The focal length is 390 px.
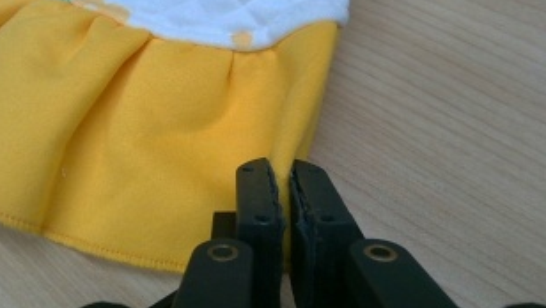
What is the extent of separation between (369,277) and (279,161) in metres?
0.042

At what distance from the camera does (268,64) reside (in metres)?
0.125

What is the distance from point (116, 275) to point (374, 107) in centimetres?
9.4

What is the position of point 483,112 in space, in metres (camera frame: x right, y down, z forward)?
(0.068, -0.013, 0.130)

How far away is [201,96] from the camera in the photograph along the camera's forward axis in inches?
4.53

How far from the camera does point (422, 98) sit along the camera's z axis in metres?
0.132

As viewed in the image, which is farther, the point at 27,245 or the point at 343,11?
the point at 343,11

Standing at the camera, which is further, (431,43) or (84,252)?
(431,43)

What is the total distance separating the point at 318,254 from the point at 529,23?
12.7 centimetres

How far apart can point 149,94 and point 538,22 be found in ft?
0.454

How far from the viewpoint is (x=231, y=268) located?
0.065 m

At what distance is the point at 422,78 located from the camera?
136 mm

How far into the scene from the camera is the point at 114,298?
0.088m

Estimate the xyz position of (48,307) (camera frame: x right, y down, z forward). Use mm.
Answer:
(-63, 43, 102)

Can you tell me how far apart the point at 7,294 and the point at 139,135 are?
6.0 centimetres

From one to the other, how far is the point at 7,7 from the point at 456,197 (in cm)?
16.7

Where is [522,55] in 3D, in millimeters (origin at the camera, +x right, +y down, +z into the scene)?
(85, -34, 140)

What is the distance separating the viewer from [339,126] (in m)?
0.127

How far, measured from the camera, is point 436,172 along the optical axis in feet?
0.397

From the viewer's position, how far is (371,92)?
133 mm

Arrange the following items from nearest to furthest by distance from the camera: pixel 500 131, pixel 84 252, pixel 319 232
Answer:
pixel 319 232 < pixel 84 252 < pixel 500 131

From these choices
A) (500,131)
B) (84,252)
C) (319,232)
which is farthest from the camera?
(500,131)

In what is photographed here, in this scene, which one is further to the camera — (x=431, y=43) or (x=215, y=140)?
(x=431, y=43)
